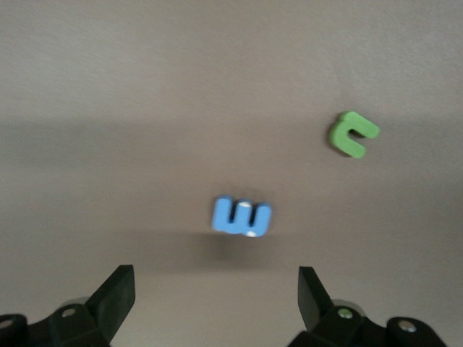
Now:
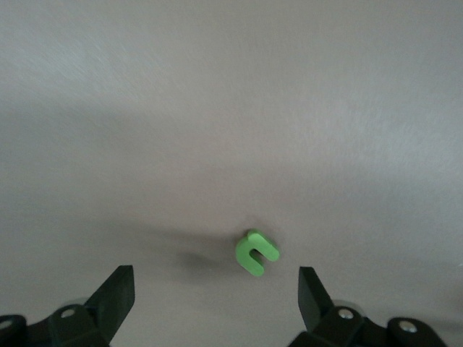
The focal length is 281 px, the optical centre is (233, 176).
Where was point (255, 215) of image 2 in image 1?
[346, 95]
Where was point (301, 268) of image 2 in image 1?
on the gripper
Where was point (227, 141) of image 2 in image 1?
[304, 20]
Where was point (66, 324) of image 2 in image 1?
on the gripper
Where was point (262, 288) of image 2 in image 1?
[363, 173]
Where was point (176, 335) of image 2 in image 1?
[283, 237]
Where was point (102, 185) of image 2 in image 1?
[186, 98]
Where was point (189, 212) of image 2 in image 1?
[277, 107]
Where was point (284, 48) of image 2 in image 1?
out of view
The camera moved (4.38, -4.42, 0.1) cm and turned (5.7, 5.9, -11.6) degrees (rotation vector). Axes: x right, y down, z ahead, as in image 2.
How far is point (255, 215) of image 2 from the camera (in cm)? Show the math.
Same point in image 1: (346, 95)
Lens distortion: small
Without the rotation = (346, 95) rotated by (-5.7, -5.9, 11.6) degrees = (322, 147)
Shift in y = 147 - 215 = -68 px
Pixels from centre = 147 - 176 = -29 px
Depth = (focal length × move down - pixels from centre × move ahead) / shift = (281 × (-4.42) - (-29) × 0.1) / (-68) = (-1242.02 - (-2.9)) / (-68) = -1239.12 / (-68) = 18.2 cm
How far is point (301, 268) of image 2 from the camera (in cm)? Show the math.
Same point in image 1: it moves with the camera, so can't triangulate
Depth ≈ 14.6 cm
